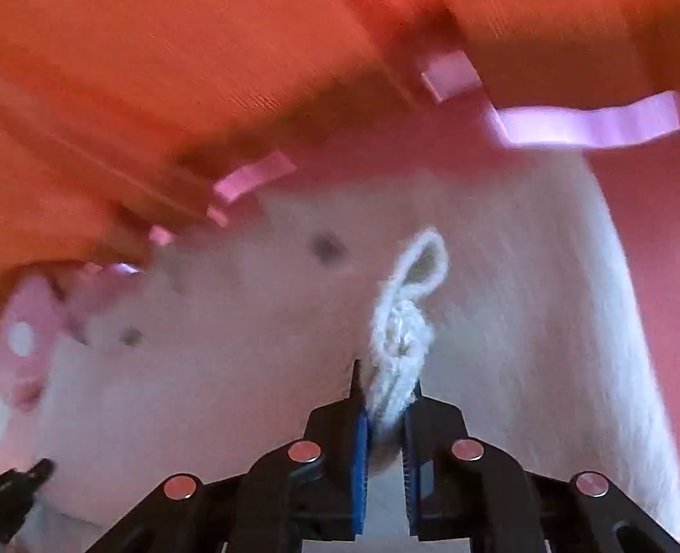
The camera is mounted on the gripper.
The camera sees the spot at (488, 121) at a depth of 9.7 inches.
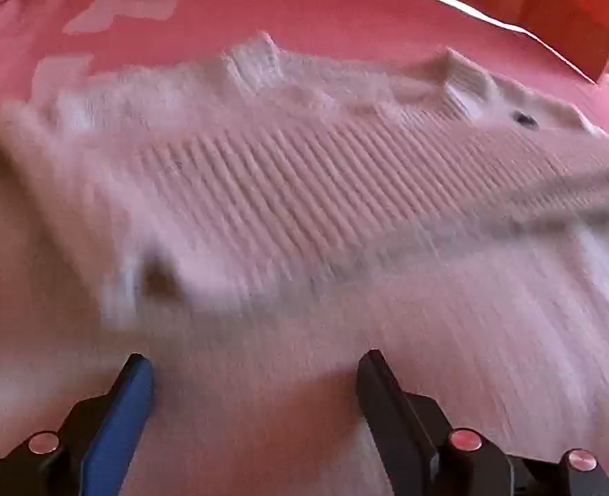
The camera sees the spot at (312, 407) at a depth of 5.0 inches.
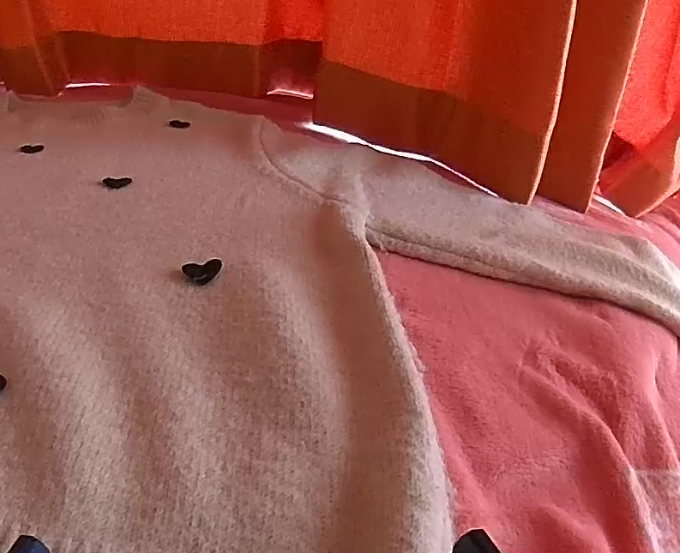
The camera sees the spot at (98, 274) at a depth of 8.9 inches.
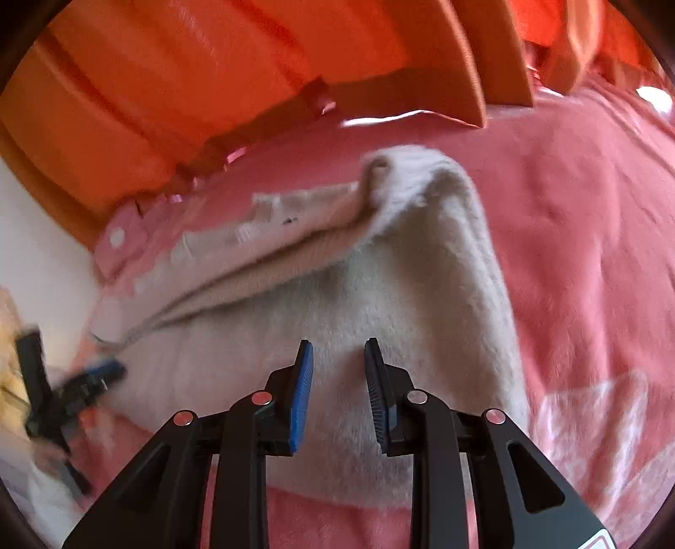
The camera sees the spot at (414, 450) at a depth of 2.6 inches.
